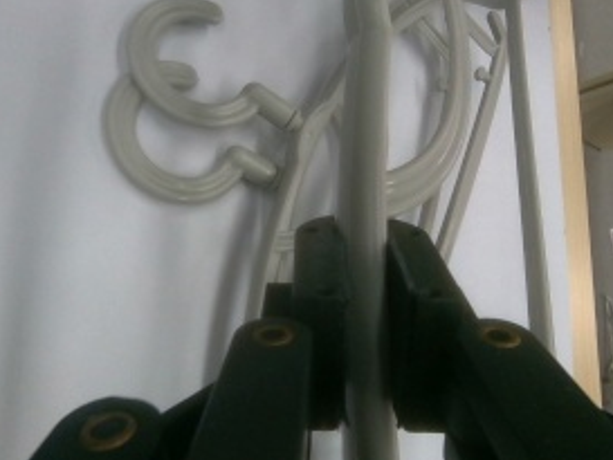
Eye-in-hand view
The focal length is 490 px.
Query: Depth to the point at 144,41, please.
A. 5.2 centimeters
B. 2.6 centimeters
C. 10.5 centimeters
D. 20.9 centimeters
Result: D.
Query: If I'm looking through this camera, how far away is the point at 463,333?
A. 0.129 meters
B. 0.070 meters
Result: B.
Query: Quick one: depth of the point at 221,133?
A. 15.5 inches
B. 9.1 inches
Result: B.
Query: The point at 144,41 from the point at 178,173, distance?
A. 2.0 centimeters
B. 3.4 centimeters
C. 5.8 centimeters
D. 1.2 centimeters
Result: C.
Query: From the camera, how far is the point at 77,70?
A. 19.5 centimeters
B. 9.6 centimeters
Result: A.
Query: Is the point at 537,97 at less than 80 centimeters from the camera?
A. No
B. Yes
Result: B.
